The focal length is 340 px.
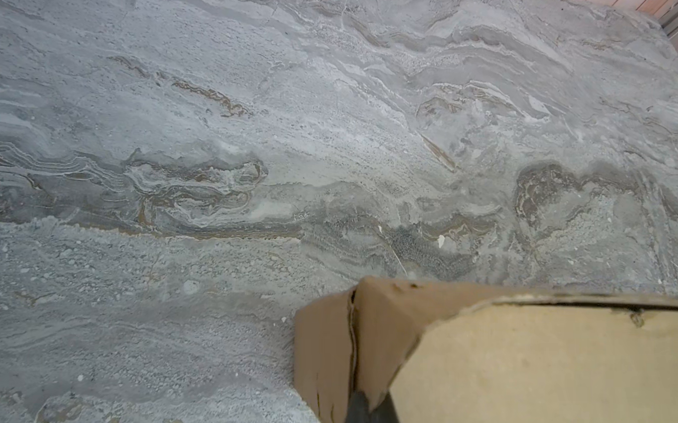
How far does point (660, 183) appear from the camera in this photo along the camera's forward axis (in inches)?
16.99

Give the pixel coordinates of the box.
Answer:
[602, 374]

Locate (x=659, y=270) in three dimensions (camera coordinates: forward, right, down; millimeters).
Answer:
(372, 386, 66)

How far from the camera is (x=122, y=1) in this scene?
0.338 meters

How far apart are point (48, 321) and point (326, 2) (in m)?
0.379

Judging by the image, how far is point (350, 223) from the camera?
11.99 inches

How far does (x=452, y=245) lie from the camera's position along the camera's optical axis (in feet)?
1.049

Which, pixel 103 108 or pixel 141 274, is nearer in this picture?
pixel 141 274

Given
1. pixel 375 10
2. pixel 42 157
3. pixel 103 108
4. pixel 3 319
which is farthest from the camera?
pixel 375 10

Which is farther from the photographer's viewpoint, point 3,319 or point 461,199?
point 461,199

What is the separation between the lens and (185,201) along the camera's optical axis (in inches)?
11.04

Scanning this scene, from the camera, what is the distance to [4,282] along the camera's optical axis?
237mm

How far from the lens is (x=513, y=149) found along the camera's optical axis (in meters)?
0.387

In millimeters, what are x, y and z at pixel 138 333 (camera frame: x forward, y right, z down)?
(241, -133, 77)

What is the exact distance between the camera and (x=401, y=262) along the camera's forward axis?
30.1cm

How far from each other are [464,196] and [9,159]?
1.227 feet

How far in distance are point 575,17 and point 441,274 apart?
1.721ft

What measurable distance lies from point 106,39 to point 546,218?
1.515ft
